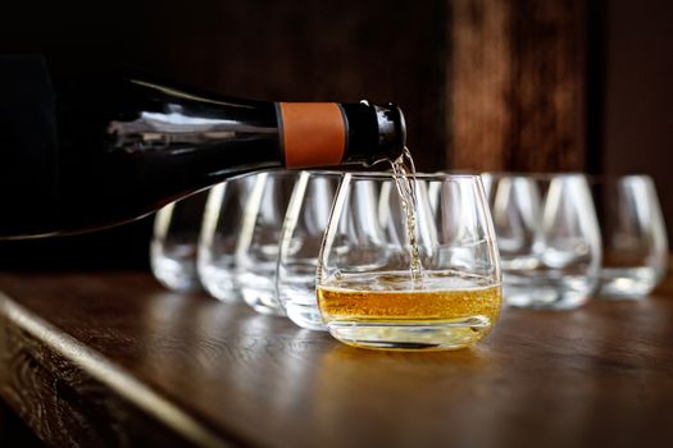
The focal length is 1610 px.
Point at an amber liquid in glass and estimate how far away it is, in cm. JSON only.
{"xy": [409, 307], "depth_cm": 76.0}
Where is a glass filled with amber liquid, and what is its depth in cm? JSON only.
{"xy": [409, 263], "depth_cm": 79.3}
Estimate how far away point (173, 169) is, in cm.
85.3
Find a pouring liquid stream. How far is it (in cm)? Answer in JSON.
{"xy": [409, 210], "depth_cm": 79.8}
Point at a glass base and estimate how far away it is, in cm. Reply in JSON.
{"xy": [412, 334], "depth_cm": 77.1}
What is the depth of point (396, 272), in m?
0.790
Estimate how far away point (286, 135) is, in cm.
81.3
